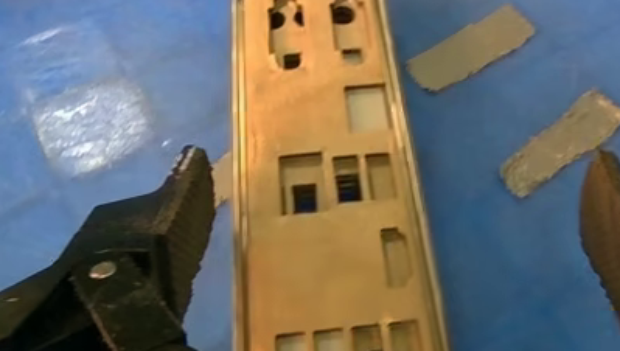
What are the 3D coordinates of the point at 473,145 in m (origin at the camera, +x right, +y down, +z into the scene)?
(0.050, -0.009, 0.203)

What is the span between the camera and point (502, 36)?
226 millimetres

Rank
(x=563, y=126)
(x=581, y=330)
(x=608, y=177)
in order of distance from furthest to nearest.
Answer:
(x=563, y=126), (x=581, y=330), (x=608, y=177)

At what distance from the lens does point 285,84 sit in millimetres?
194

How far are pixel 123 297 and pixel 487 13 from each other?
0.17 m

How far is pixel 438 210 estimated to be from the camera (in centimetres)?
19.2

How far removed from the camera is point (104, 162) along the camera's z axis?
21.0 centimetres

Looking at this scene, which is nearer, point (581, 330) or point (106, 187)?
point (581, 330)

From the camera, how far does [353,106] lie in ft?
0.62

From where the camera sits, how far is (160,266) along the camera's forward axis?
12.6 centimetres

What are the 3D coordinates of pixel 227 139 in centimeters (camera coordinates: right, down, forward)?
(-2.5, -1.2, 21.2)

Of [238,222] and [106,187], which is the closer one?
[238,222]

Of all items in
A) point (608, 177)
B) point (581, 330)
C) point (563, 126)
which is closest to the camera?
point (608, 177)

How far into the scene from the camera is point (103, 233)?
0.420ft

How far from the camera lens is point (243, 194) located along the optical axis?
17.6 centimetres

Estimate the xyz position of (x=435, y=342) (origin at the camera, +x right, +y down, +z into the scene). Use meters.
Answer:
(0.028, 0.037, 0.151)

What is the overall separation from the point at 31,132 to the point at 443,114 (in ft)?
0.42

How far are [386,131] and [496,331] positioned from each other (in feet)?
0.20

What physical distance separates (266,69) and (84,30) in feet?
0.27

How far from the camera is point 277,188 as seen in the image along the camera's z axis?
0.17 meters

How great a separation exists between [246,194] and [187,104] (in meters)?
0.06

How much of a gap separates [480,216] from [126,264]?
0.11 meters

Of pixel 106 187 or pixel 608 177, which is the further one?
pixel 106 187
